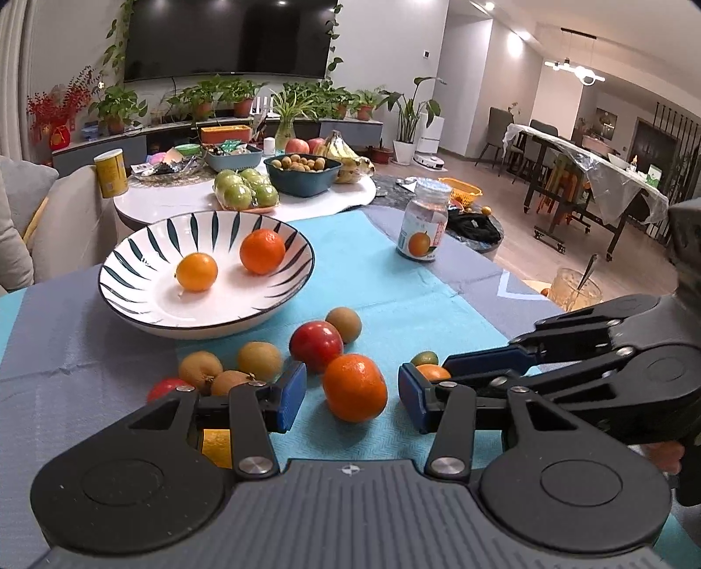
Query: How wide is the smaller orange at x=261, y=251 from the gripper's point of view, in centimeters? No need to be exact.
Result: It's about 4 cm across.
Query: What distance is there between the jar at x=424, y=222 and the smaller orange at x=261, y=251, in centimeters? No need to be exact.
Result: Estimated: 17 cm.
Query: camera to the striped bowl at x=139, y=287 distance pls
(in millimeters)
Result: 236 mm from the camera.
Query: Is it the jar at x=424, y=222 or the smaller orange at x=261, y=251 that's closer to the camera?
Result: Going with the smaller orange.
